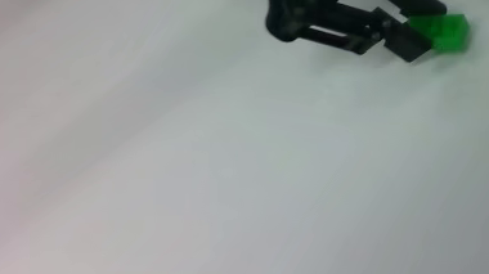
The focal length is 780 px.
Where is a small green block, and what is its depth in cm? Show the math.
Position in the image: (447, 31)
Opposite edges: (438, 16), (438, 50)
Span in the image = 50 - 16 = 34 px
Actual span ≈ 1.8 cm
Distance from the camera = focal length * actual span / span in the image = 780 * 1.8 / 34 = 41.3 cm
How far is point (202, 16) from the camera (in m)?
0.513
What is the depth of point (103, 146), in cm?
46.4
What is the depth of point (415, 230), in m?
0.326
